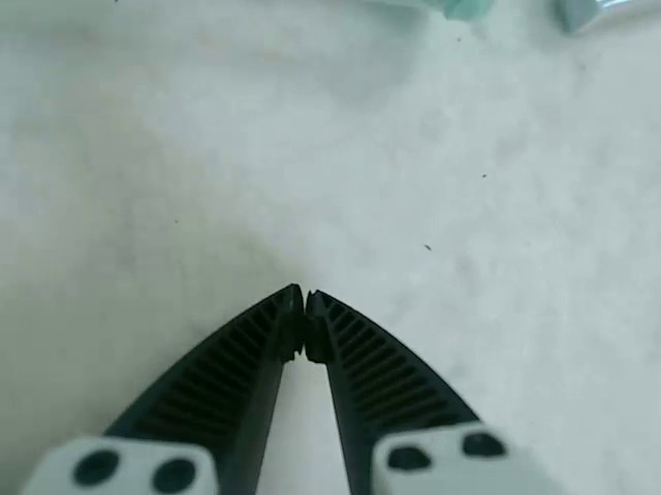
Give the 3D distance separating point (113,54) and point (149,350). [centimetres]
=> 9.4 cm
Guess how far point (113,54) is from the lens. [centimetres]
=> 14.8 cm
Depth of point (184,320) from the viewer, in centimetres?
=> 14.3 cm
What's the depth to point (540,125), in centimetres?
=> 14.7 cm
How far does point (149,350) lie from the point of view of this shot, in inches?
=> 5.6 in
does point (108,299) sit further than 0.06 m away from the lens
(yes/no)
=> yes
